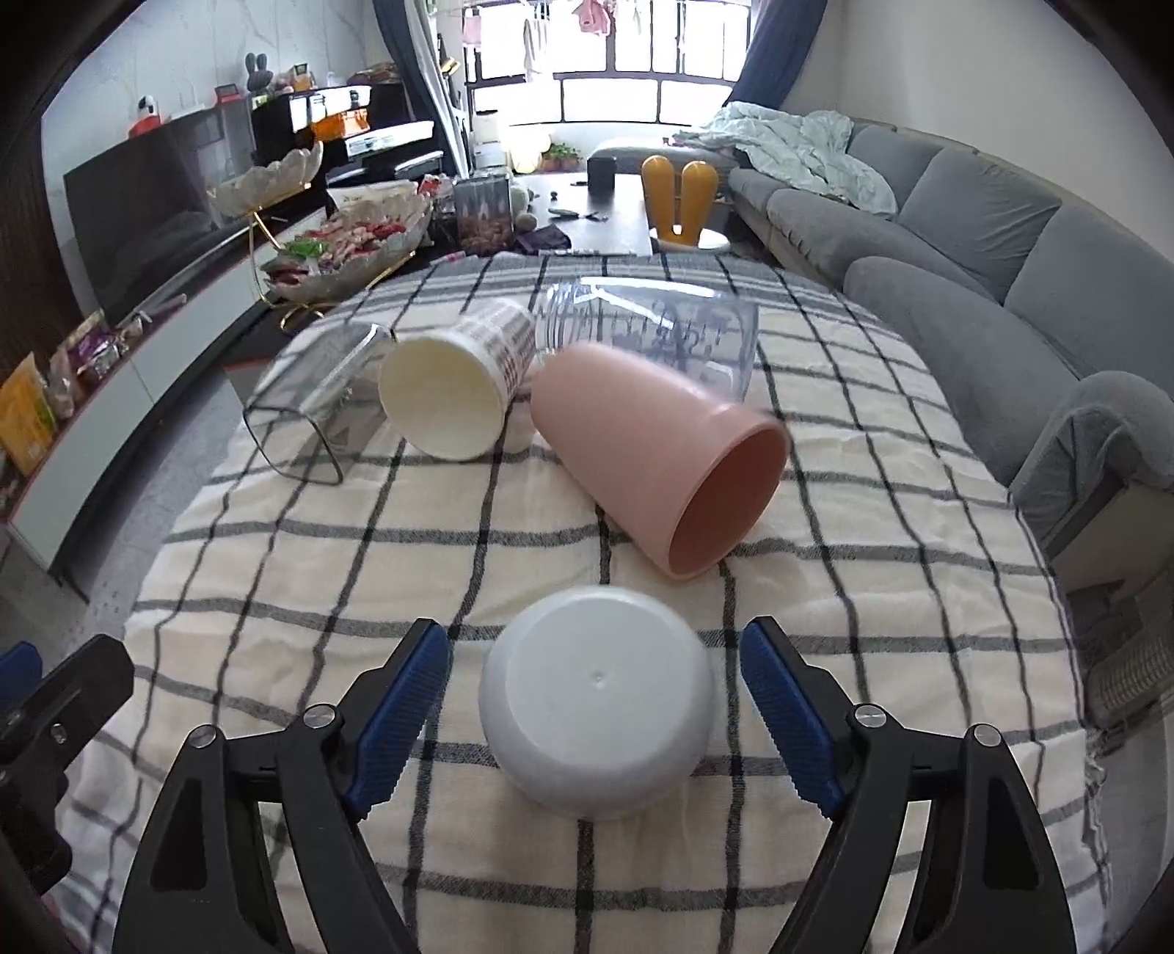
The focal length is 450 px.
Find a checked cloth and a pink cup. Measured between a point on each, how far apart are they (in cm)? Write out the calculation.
Checked cloth: at (894, 561), depth ≈ 19.1 cm
Pink cup: at (682, 465), depth ≈ 14.7 cm
Difference across the image ≈ 13.0 cm
Depth difference = 19.1 − 14.7 = 4.4 cm
Distance = √(difference across the image² + depth difference²) = √(13.0² + 4.4²) = 13.7 cm
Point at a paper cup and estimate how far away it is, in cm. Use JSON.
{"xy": [450, 382], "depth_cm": 20.5}
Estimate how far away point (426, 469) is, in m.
0.23
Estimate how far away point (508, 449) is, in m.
0.24
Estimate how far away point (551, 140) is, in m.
3.31
